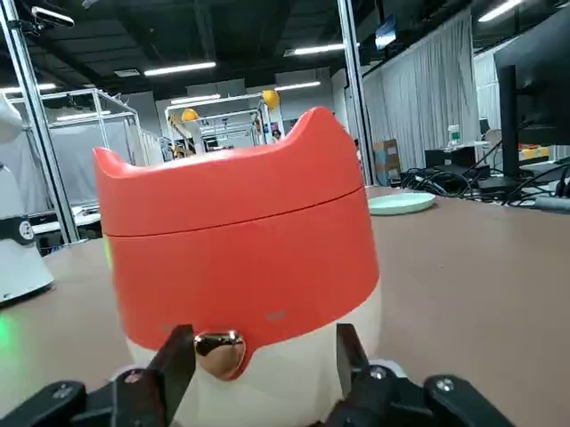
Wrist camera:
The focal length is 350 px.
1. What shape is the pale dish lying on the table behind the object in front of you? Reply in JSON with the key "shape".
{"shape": "round"}
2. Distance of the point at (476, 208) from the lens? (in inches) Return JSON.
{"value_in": 29.1}
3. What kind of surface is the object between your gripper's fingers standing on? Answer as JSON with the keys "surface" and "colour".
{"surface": "tabletop", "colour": "light brown"}
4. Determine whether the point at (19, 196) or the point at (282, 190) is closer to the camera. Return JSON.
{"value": "point at (282, 190)"}
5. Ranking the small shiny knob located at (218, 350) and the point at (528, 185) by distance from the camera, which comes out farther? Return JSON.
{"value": "point at (528, 185)"}
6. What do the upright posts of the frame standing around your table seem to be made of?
They seem to be made of metal.
